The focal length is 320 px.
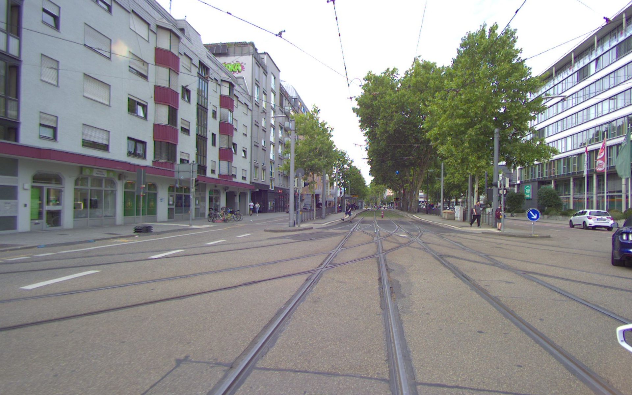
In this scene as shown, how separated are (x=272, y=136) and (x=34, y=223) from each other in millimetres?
41135

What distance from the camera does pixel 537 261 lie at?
847cm

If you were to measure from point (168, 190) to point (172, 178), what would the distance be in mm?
1054

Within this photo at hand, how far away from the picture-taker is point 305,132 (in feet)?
89.8

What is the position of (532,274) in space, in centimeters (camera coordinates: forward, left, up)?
(707, -467, -156)

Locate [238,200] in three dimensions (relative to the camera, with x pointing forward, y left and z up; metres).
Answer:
(43.85, 10.82, -0.09)

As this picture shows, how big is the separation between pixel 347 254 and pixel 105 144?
18.6 metres

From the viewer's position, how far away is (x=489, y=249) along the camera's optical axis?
10.8m

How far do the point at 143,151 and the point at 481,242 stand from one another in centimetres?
2250

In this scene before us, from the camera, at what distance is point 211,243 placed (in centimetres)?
1097

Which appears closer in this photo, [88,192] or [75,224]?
[75,224]

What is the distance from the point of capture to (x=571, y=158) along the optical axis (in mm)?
52019

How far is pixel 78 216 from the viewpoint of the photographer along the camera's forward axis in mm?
18383

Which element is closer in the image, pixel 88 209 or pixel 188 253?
pixel 188 253

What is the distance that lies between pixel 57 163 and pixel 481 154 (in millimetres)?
27090

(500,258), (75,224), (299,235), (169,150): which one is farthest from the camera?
(169,150)

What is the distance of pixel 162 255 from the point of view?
27.7 ft

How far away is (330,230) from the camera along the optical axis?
55.4 feet

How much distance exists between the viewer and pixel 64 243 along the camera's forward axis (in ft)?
35.3

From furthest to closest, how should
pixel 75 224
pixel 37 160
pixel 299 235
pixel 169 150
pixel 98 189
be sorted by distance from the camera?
1. pixel 169 150
2. pixel 98 189
3. pixel 75 224
4. pixel 37 160
5. pixel 299 235

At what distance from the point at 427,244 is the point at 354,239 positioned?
2742mm

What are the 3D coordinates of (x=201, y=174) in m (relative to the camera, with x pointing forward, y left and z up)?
(29.31, 10.59, 2.16)

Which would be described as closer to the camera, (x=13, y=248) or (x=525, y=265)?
(x=525, y=265)
